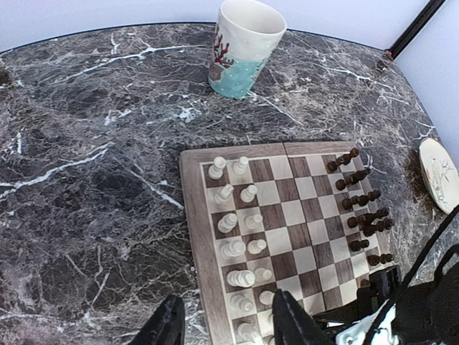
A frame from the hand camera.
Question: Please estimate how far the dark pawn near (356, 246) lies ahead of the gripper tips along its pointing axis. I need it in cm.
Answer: 16.5

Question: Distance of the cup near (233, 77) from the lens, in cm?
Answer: 33.7

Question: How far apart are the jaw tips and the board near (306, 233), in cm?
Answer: 22.5

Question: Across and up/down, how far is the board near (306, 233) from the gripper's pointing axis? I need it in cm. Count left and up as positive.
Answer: (-10.1, -10.0)

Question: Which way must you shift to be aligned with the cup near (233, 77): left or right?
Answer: right

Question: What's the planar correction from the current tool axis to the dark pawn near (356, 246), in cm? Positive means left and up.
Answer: (-17.6, -12.1)

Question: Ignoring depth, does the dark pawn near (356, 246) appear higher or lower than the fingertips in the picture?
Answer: higher

